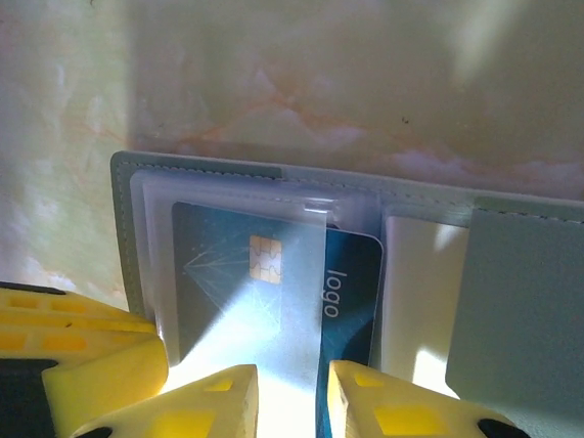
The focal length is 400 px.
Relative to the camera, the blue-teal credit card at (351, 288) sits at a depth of 8.6cm.
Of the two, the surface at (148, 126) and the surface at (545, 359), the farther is the surface at (148, 126).
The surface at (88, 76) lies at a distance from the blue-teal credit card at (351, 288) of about 10.8cm.
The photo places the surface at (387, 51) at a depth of 8.3cm.
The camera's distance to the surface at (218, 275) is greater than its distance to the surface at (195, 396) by 3.1cm.
